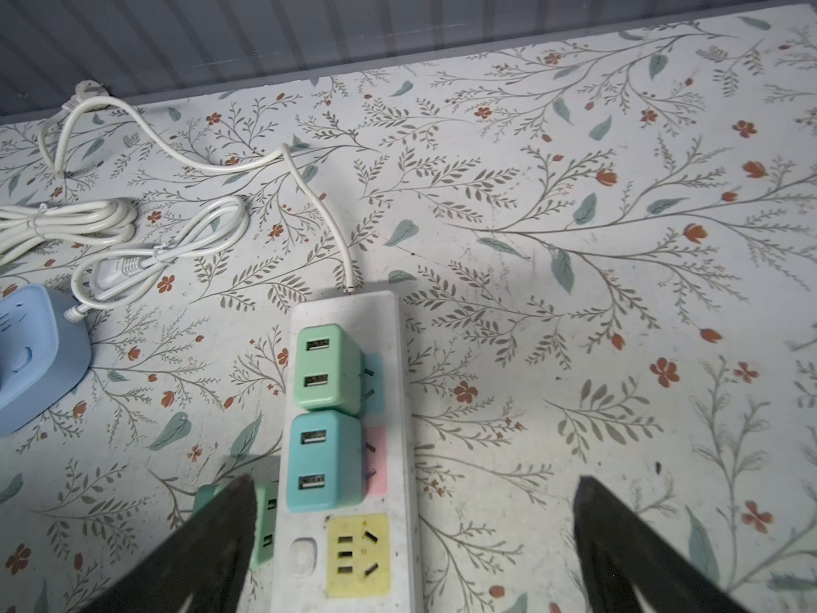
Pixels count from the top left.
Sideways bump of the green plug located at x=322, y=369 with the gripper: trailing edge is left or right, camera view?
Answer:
right
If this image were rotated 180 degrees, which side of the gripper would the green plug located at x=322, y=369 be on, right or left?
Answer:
right
